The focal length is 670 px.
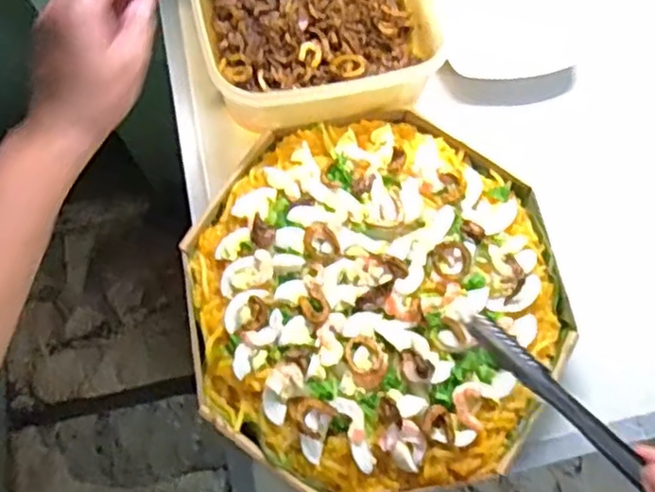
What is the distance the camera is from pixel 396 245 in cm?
55.6

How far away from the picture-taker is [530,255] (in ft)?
1.836

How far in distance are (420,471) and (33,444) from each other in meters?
0.933

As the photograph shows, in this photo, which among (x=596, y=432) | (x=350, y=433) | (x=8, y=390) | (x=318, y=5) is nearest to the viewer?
(x=596, y=432)

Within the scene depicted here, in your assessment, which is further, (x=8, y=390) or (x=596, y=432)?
(x=8, y=390)

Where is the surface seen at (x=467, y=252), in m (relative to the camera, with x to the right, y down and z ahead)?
(0.115, 0.004, 0.554)

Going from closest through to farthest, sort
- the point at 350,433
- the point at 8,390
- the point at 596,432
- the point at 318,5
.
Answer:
the point at 596,432, the point at 350,433, the point at 318,5, the point at 8,390

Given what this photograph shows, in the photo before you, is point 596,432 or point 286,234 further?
point 286,234

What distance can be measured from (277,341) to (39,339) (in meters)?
0.867

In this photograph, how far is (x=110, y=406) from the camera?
1277 millimetres

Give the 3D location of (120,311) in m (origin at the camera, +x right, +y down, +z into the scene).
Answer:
(-0.385, 0.117, 1.295)

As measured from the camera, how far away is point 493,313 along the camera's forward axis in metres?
0.549

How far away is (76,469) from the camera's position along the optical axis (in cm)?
125.3

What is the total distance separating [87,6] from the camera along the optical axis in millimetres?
388

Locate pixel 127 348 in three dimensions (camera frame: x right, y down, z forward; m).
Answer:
(-0.369, 0.184, 1.293)

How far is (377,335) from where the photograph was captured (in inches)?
21.38

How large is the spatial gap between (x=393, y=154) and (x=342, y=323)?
14.9cm

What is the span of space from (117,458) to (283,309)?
863mm

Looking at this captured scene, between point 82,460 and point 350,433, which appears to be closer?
point 350,433

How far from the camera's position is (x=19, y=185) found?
37.2 cm

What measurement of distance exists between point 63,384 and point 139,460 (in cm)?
19.2

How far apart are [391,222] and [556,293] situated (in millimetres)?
153

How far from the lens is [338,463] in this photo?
52.9 centimetres
